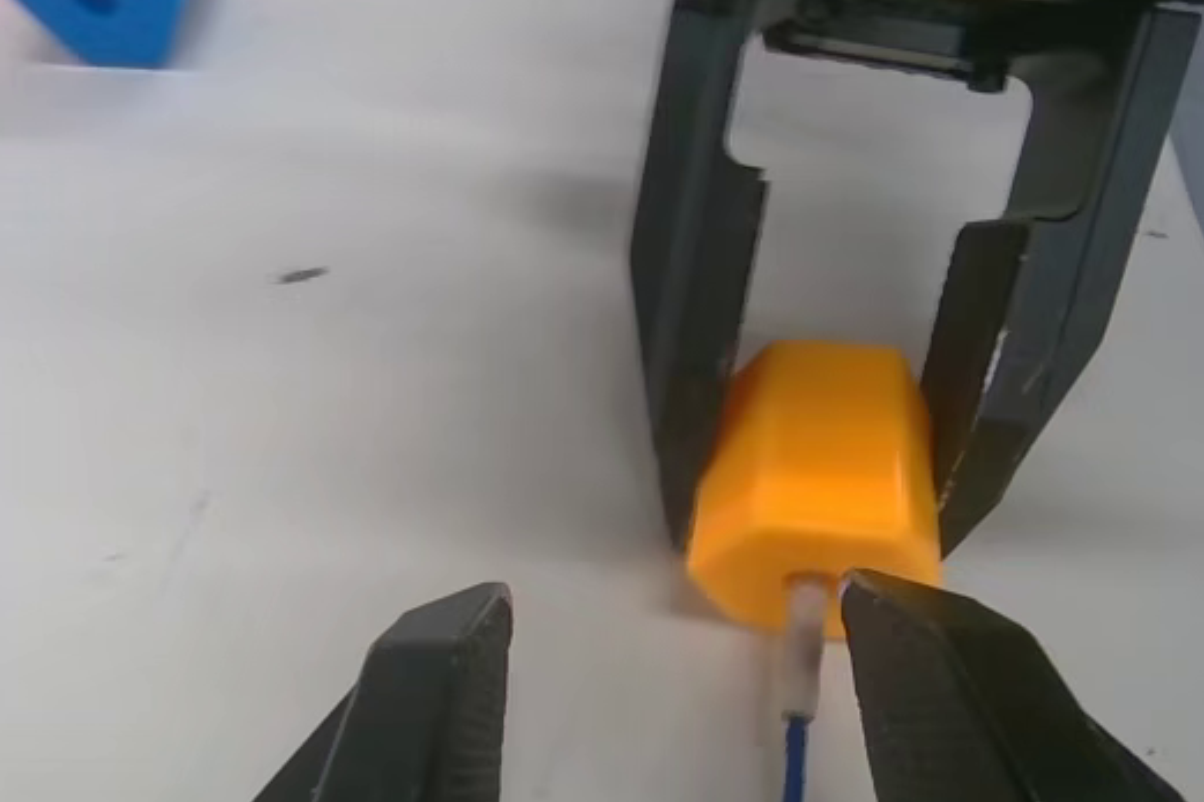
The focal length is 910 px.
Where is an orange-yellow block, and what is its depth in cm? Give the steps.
Location: (814, 488)
Opposite edges: (699, 493), (929, 472)
Apparent size = sqrt((929 - 699)**2 + (493 - 472)**2) = 231 px
Actual size ~ 2.8 cm
Depth = focal length * actual size / apparent size = 910 * 2.8 / 231 = 11.0 cm
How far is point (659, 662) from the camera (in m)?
0.123
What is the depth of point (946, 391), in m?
0.117
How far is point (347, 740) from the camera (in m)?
0.066
